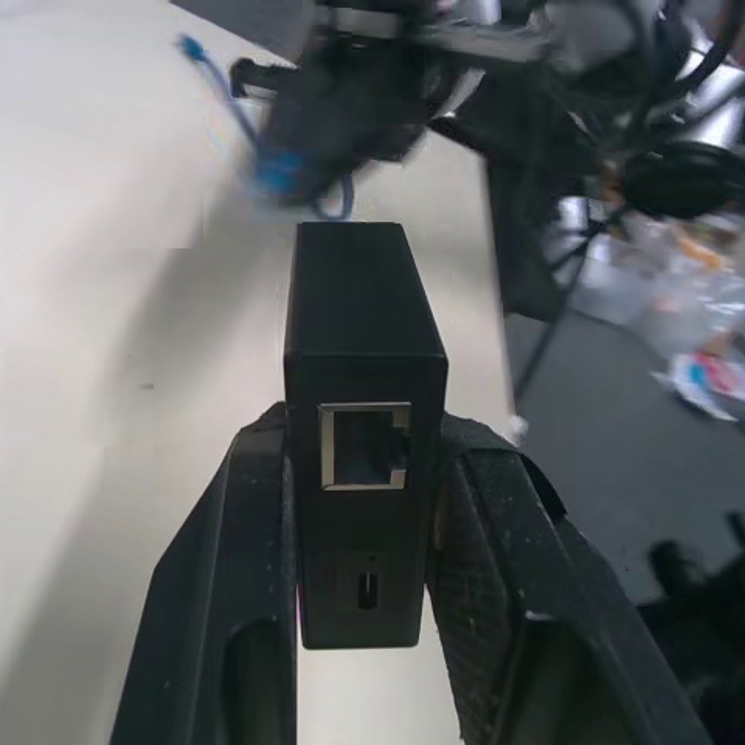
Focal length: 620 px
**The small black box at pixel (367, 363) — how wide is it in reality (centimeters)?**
Approximately 1.8 cm.

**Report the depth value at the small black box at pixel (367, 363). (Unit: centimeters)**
It's roughly 7.3 cm from the lens.

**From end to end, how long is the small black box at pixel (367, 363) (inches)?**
close to 2.8 in

